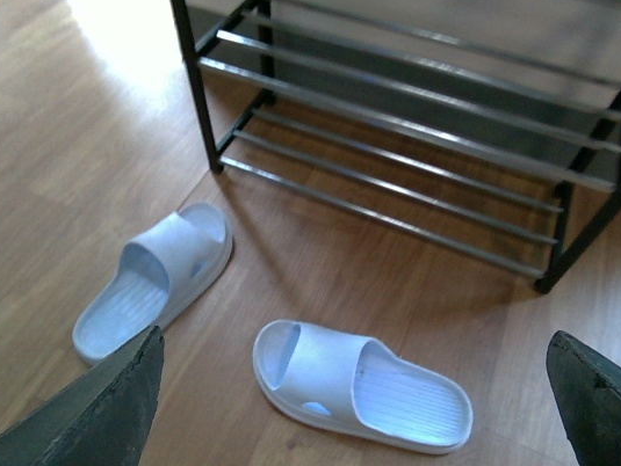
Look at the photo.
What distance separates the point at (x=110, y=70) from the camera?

33.5 inches

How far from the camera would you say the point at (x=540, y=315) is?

22.2 inches

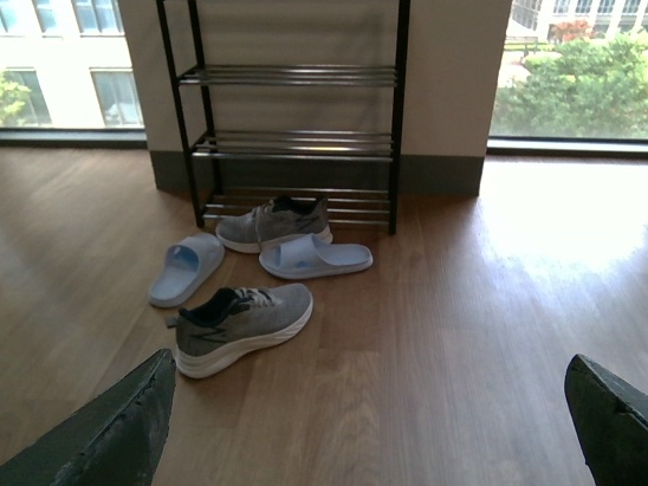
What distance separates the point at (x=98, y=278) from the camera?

40.8 inches

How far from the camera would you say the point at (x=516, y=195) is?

53.2 inches

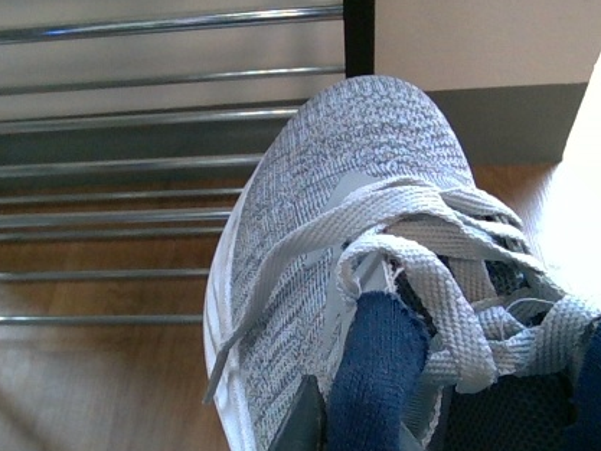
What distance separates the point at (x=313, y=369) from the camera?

4.6 inches

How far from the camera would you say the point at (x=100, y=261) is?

28.2 inches

